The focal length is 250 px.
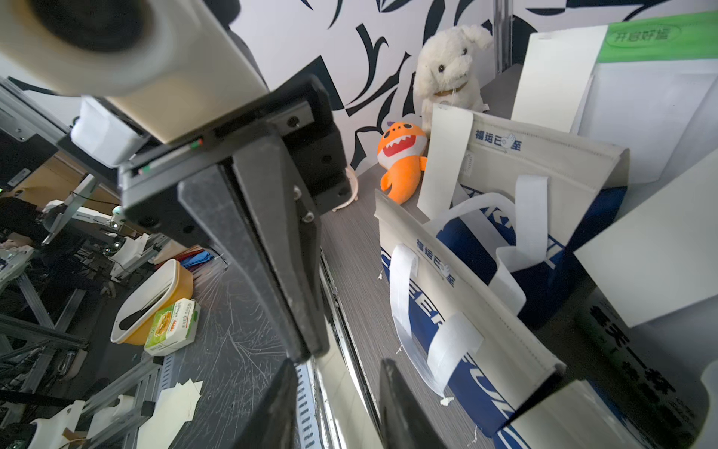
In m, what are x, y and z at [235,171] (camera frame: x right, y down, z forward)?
(-0.046, -0.021, 0.104)

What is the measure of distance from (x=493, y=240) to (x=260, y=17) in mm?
599

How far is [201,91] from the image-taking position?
0.332 feet

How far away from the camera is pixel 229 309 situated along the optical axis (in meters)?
0.678

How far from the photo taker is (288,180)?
10.4 cm

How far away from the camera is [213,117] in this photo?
11.2cm

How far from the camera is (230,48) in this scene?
0.093 meters

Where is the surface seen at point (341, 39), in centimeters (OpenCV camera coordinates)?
(-0.9, -41.6, 60.0)

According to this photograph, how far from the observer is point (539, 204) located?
238 millimetres

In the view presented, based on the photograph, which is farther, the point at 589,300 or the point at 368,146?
the point at 368,146

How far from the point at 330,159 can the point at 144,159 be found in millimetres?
86

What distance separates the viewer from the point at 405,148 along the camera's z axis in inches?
23.40

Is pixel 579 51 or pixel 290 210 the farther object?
pixel 579 51

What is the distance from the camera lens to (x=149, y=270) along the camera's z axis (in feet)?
3.573

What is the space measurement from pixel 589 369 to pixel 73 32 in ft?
1.591

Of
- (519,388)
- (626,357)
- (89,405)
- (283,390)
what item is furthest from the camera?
(89,405)

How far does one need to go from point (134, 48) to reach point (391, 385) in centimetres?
11.1
